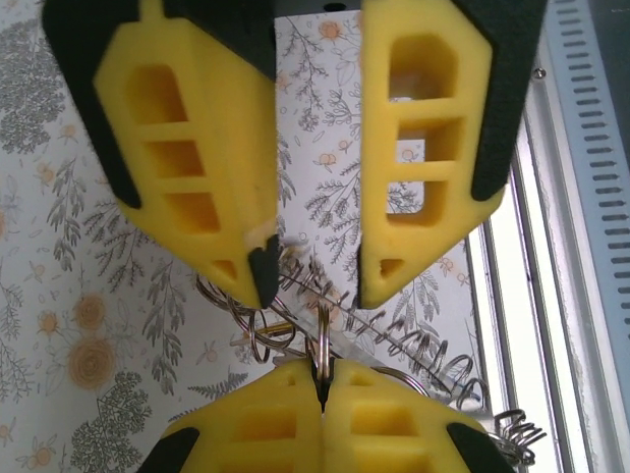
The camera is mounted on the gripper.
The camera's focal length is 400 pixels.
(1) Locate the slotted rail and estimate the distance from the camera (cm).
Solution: x=586, y=195, 30.6cm
